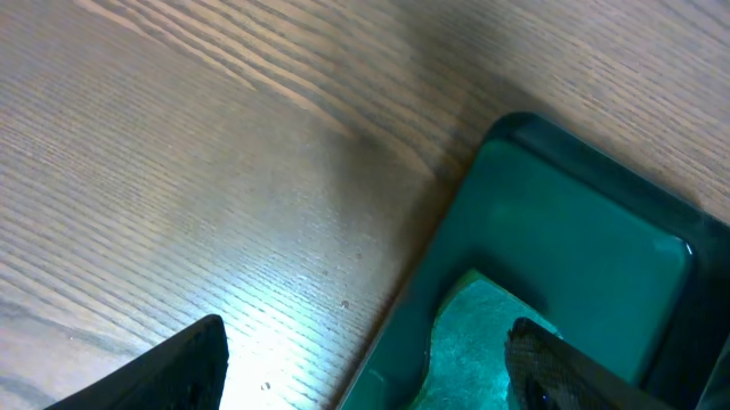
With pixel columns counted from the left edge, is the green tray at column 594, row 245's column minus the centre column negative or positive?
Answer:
positive
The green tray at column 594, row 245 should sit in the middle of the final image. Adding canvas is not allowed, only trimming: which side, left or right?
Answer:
left
